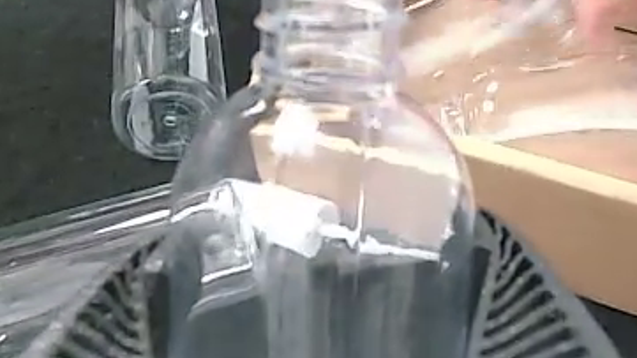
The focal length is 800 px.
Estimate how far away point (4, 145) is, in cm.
31.3
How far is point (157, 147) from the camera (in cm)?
29.6
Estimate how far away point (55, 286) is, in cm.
25.1
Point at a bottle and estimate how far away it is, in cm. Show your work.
Pixel: (170, 80)
Edges: (115, 49), (221, 53)
Span in the image = √((221 - 115)² + (53 - 49)²) = 106 px
Real span ≈ 4.2 cm
Distance from the camera = focal length · real span / span in the image = 800 · 4.2 / 106 = 31.7 cm
